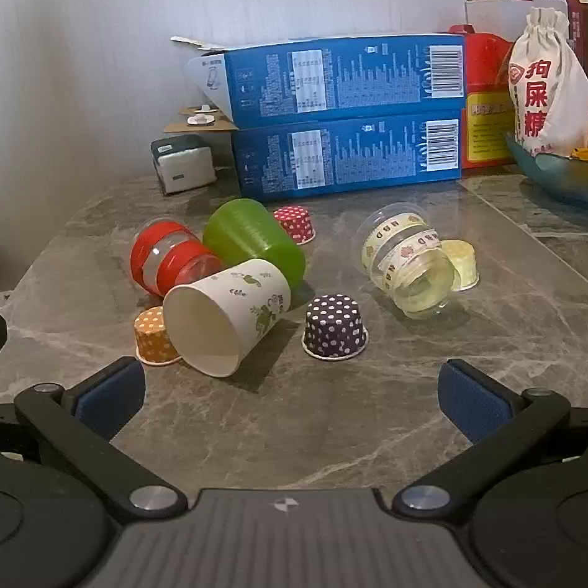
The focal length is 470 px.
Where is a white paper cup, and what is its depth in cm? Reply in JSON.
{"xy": [217, 318], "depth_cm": 29.7}
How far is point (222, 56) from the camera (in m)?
0.52
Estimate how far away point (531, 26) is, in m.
0.48
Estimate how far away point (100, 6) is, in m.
0.69
